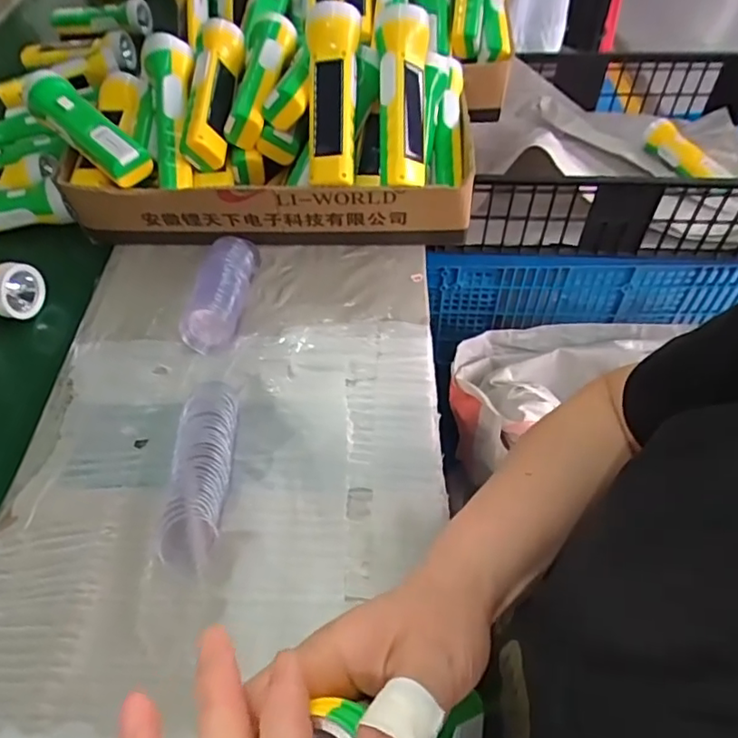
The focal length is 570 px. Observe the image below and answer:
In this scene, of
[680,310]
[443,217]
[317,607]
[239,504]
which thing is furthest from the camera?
[680,310]

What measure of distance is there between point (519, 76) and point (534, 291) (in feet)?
1.26

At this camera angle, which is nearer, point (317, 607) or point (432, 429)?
point (317, 607)

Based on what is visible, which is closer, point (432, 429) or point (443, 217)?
point (432, 429)

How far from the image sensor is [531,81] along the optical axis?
1.02 metres

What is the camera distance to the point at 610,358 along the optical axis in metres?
0.86

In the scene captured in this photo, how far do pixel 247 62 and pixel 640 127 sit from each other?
0.77m

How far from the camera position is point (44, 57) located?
84.6cm

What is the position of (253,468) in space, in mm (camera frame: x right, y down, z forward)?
(-92, 79, 454)

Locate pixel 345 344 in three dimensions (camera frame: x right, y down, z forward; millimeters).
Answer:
(-21, -22, 524)

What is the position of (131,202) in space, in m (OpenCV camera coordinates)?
(-0.235, -0.164, 0.557)

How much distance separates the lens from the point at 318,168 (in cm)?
52.8

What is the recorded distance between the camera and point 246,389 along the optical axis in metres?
0.49

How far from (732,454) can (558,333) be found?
2.361 ft

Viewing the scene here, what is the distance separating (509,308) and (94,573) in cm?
76.5

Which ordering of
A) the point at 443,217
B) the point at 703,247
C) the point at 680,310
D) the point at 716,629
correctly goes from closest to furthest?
1. the point at 716,629
2. the point at 443,217
3. the point at 703,247
4. the point at 680,310

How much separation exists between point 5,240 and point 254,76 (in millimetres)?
342

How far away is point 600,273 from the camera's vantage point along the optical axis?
905mm

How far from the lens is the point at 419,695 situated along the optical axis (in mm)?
199

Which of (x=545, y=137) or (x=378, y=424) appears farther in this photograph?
(x=545, y=137)

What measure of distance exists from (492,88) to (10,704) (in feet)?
2.49

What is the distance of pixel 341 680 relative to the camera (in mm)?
226

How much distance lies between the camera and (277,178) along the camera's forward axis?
59.1 cm
